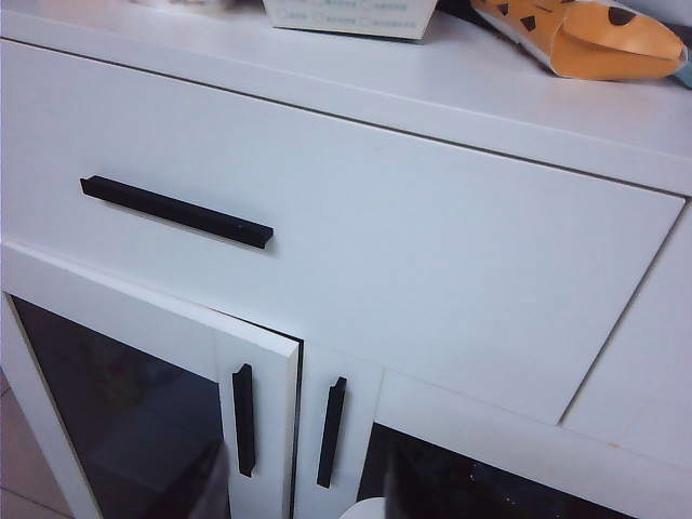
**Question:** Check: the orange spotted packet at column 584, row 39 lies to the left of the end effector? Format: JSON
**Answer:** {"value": false}

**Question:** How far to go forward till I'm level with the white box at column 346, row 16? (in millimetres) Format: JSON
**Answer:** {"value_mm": 310}

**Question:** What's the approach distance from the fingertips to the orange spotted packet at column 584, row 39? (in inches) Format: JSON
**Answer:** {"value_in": 10.5}

